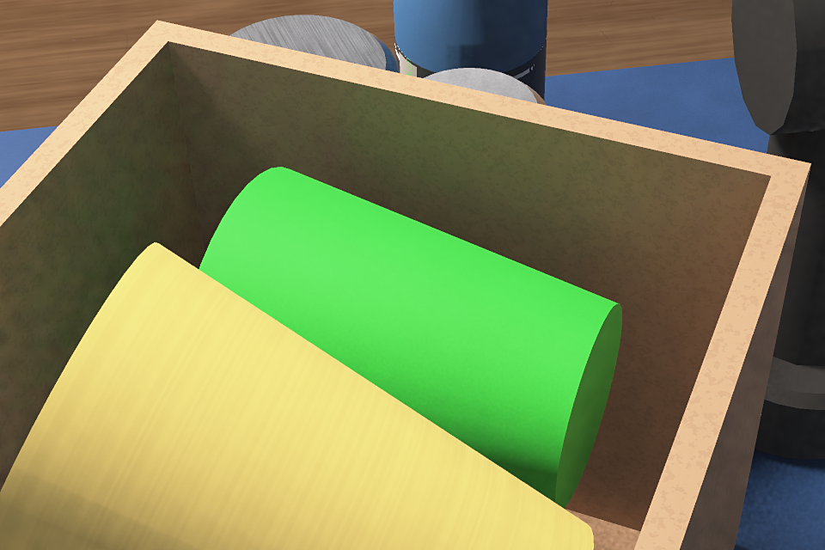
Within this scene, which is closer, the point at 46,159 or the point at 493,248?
the point at 46,159

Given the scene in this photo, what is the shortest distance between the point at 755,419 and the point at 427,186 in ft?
0.397

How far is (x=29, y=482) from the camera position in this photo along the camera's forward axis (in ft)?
0.907

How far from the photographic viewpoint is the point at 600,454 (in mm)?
494

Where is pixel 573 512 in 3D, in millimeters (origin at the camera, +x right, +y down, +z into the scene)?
(57, 84, 520)

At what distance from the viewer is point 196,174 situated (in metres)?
0.480

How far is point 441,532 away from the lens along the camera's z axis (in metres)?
0.294

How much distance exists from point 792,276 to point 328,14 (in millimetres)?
594

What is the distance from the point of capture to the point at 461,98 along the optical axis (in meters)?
0.420

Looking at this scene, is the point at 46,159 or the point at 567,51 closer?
the point at 46,159

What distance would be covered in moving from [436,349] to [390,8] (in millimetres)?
696

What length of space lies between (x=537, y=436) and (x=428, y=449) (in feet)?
0.217

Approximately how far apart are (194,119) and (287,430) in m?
0.195

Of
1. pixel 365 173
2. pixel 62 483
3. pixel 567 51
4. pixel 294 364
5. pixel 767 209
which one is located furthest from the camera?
pixel 567 51

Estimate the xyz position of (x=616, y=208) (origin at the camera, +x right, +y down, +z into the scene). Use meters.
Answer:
(0.058, -0.019, 0.420)

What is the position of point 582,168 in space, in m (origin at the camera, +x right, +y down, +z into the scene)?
(0.048, -0.030, 0.415)

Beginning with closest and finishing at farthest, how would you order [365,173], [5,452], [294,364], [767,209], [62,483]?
[62,483] < [294,364] < [767,209] < [5,452] < [365,173]

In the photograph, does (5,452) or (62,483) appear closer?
(62,483)

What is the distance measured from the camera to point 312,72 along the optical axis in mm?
431

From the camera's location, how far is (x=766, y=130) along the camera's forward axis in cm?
45.5

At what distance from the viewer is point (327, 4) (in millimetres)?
1027

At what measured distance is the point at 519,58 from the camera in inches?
22.25

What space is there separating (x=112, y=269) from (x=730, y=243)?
183mm
